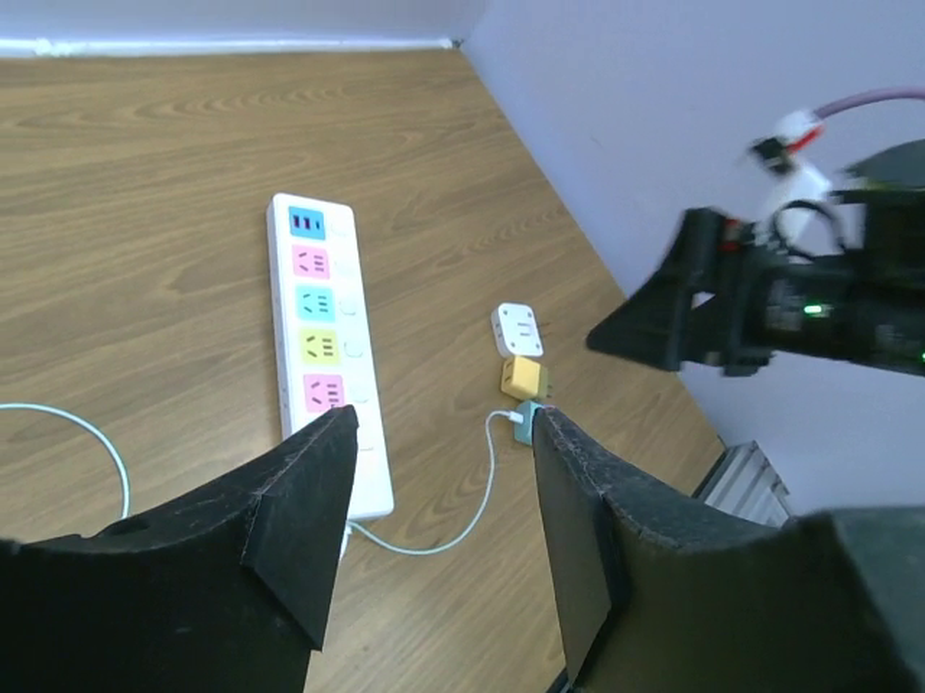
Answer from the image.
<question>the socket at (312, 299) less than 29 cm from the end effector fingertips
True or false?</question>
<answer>False.</answer>
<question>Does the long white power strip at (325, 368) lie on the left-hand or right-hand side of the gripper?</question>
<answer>left</answer>
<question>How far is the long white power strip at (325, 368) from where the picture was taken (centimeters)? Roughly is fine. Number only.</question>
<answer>47</answer>
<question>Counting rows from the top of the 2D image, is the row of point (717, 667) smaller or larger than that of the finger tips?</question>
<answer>Larger.</answer>
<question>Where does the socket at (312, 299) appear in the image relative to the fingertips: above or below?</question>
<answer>Above.</answer>
